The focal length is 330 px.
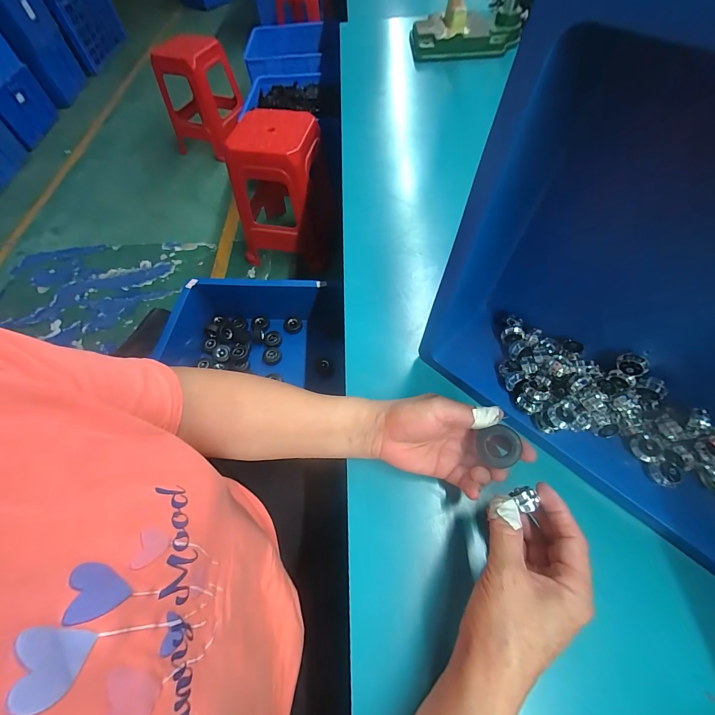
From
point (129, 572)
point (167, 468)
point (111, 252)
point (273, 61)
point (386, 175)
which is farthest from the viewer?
point (273, 61)

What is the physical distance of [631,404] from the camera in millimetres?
328

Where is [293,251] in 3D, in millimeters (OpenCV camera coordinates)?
(-277, -456, 1429)

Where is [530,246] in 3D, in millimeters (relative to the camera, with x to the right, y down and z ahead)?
(177, -114, 338)

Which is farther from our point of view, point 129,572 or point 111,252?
point 111,252

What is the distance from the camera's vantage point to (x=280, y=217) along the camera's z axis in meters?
1.69

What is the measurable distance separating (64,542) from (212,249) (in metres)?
1.67

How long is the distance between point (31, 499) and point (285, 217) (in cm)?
172.8

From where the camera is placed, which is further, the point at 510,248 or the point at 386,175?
the point at 386,175

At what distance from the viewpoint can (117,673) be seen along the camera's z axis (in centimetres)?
15.9

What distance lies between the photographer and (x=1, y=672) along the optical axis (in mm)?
126

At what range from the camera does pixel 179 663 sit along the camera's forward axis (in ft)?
0.63

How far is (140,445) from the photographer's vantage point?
0.758ft

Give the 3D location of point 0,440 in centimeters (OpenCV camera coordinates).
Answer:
(-17.6, 4.1, 16.3)

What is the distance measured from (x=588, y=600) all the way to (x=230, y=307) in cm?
72.6

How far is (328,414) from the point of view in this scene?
31.8 centimetres

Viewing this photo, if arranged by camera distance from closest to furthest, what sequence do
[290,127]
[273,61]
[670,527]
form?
[670,527]
[290,127]
[273,61]

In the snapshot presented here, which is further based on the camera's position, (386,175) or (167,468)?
(386,175)

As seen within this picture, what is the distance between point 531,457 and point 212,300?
67.0cm

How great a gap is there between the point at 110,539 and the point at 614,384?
434 mm

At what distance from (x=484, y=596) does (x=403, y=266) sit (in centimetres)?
38.7

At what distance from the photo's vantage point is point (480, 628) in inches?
8.42

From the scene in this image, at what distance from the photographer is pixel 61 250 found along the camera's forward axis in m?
2.05
